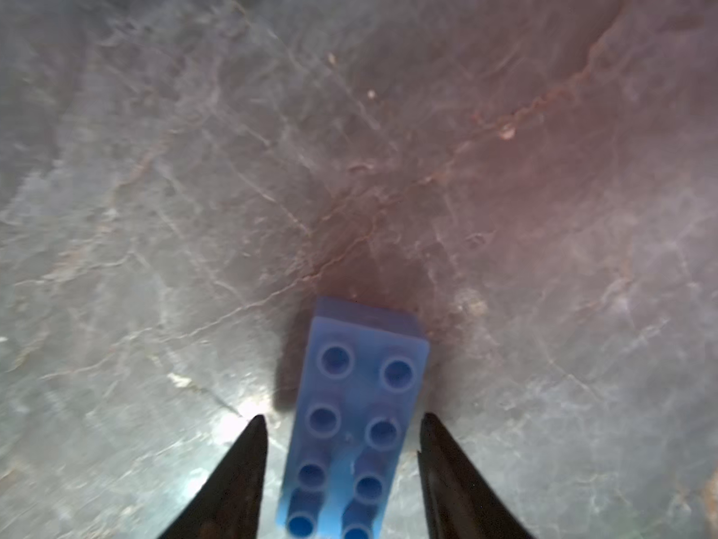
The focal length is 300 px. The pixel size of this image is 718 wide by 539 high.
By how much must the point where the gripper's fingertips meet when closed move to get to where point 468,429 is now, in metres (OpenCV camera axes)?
(0.044, 0.003, 0.012)

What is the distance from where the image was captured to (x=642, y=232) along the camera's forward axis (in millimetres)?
97

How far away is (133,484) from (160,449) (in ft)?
0.061

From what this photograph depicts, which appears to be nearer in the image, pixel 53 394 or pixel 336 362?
pixel 336 362

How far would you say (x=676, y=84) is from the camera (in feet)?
0.291

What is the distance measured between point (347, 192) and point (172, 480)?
0.115m

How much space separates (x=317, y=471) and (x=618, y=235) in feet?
0.361

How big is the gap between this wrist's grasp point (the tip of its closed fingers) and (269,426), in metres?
0.026

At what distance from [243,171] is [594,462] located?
149 mm

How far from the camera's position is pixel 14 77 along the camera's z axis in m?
0.080

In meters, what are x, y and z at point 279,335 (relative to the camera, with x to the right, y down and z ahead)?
(-0.026, 0.020, 0.098)

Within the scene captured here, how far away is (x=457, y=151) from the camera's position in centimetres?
9.0

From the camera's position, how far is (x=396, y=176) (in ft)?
0.296

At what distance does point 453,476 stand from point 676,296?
0.091 metres

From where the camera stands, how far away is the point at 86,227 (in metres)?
0.089

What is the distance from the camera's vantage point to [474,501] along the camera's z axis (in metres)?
0.066

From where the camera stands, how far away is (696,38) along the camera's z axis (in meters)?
0.087

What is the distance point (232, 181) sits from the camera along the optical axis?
0.290 ft

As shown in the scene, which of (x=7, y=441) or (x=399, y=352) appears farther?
(x=7, y=441)

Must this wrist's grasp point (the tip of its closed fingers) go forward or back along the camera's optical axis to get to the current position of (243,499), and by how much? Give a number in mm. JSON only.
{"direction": "back", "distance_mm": 18}

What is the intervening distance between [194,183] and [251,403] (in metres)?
0.070

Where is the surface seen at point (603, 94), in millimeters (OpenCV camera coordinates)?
(69, -46, 88)

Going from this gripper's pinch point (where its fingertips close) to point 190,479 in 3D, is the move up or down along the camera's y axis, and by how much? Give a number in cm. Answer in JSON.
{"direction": "down", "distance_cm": 2.3}

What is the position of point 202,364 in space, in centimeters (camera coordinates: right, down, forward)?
(-5.3, 3.0, 9.9)
